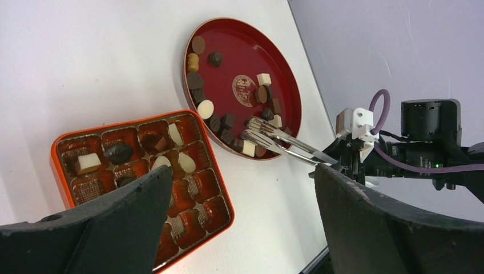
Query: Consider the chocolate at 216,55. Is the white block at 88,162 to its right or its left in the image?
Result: Left
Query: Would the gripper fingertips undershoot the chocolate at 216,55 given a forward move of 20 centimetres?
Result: Yes
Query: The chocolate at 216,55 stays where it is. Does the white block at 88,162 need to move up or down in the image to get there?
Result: Up
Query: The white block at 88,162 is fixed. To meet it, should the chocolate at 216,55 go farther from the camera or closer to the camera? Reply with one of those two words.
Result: Closer
